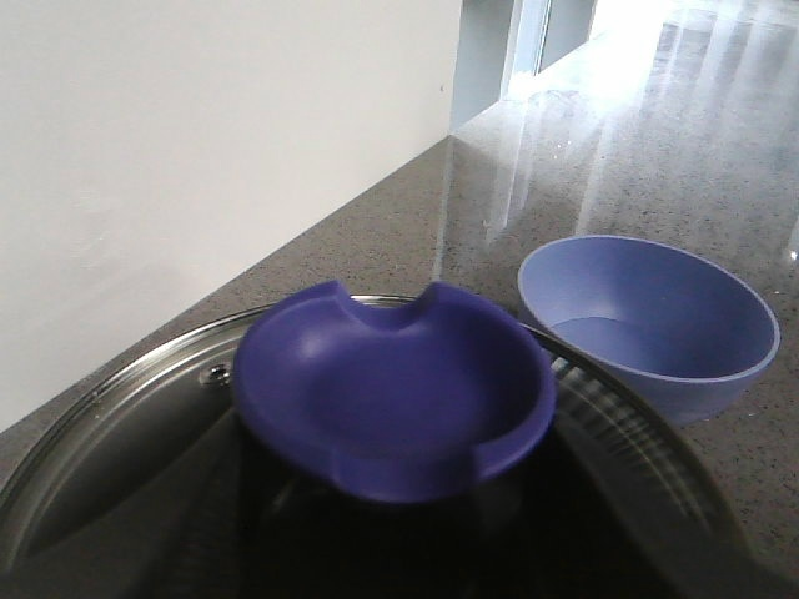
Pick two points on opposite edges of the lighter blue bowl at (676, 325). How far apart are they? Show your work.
Real span ≈ 14.7 cm
Edges: (548, 243), (752, 382)
Span in the image = √((752 - 548)² + (382 - 243)²) = 247 px
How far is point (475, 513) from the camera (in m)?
0.093
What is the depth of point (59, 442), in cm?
15.8
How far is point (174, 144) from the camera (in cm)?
37.9
